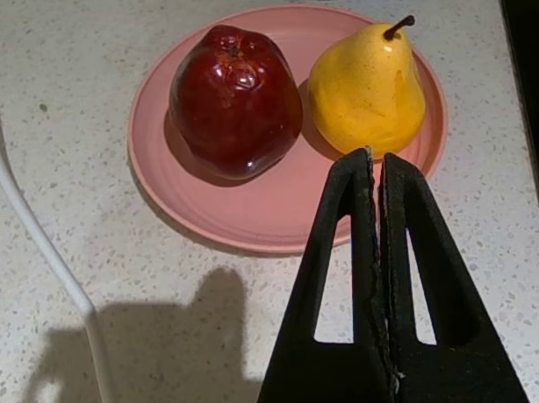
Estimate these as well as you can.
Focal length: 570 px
If the pear is dragged toward the apple, which side of the pear leads, left or right?
Left.
If the image were rotated 180 degrees, which side of the apple would the pear be on, left or right?
Left.
